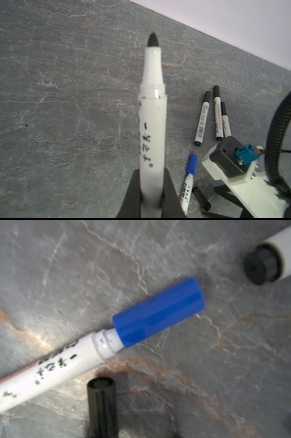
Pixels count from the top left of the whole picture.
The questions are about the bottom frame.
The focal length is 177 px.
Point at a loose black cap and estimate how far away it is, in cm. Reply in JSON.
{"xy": [103, 416], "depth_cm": 8.1}
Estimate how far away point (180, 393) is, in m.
0.088
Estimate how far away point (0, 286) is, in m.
0.079
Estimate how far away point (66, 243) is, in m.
0.073
